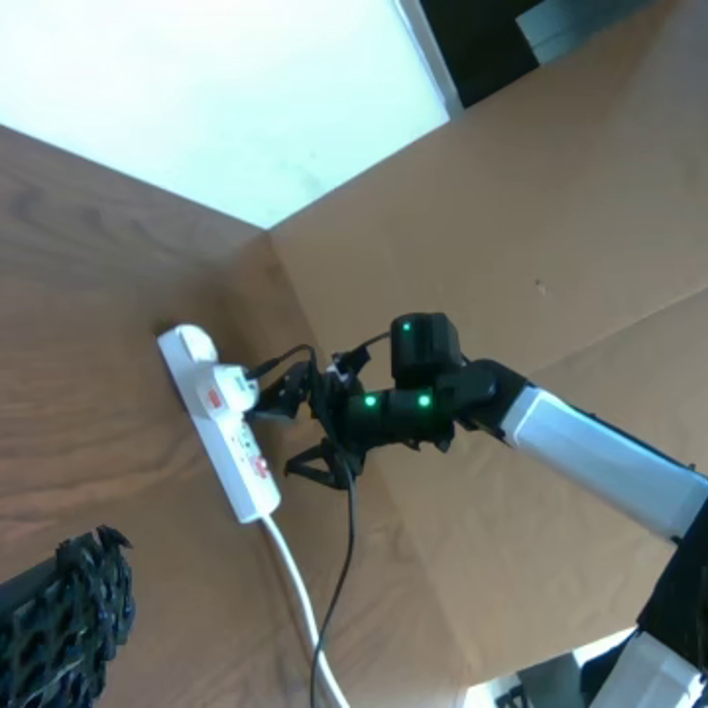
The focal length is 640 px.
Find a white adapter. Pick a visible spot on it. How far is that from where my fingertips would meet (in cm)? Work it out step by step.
Where the fingertips would meet: at (410, 580), depth ≈ 9.5 cm
White adapter: at (219, 392), depth ≈ 61.0 cm
Ahead = object depth - fingertip depth = 61.0 - 9.5 = 51.5 cm
Right of the fingertips ≈ -18.8 cm
Down from the fingertips ≈ 0.3 cm
Distance = √(ahead² + right² + down²) = √(51.5² + (-18.8)² + 0.3²) = 54.8 cm
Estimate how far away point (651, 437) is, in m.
0.932
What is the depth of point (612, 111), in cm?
92.6
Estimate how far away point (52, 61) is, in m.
0.533
